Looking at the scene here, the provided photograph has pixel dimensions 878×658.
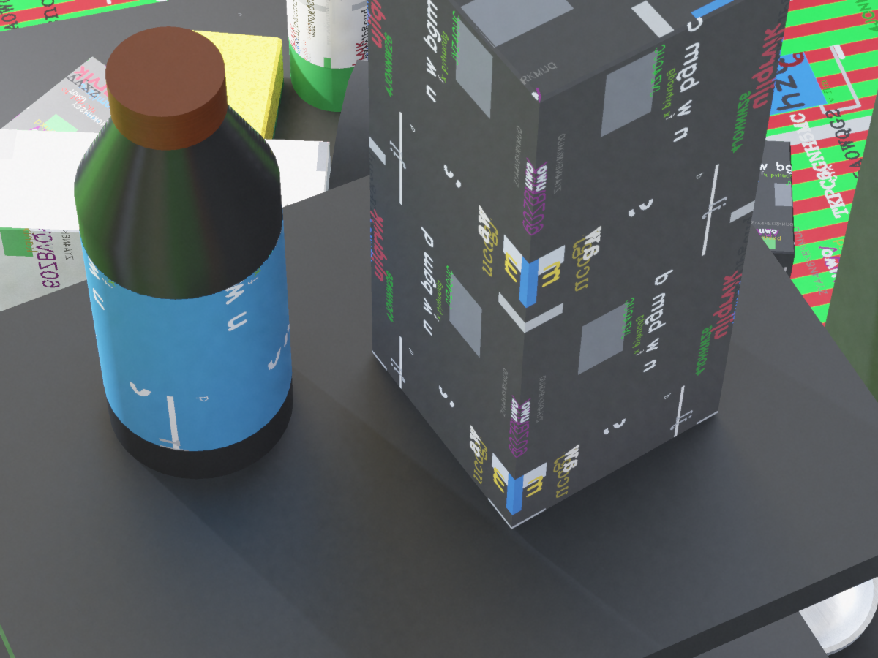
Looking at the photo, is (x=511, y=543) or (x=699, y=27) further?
(x=511, y=543)

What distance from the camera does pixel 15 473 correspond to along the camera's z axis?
30.16 inches

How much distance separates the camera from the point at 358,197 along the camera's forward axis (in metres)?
0.83

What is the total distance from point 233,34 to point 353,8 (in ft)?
0.30

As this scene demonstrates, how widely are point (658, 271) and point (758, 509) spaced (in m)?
0.10

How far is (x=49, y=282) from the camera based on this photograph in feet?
4.05

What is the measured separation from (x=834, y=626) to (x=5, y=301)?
474mm

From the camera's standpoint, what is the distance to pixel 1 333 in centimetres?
79.5

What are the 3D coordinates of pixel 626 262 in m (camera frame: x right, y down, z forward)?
(0.048, -0.017, 0.683)

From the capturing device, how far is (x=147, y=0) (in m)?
2.56

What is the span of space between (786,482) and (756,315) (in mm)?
60

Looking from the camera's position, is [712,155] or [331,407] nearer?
[712,155]

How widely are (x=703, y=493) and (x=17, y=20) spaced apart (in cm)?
187.0

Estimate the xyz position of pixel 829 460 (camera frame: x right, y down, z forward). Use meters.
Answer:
(0.114, 0.039, 0.772)

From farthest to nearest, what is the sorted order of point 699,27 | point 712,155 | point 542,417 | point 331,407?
point 331,407, point 542,417, point 712,155, point 699,27

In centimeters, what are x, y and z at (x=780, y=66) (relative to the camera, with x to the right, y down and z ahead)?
(32.5, -25.0, 251.7)

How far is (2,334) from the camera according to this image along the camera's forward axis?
2.608 feet

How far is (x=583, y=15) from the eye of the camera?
61.9 centimetres

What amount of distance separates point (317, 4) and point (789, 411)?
0.80m

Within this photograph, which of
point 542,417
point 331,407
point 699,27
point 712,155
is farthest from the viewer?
point 331,407

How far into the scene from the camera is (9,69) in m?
1.63

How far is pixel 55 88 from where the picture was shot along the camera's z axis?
1.45 meters
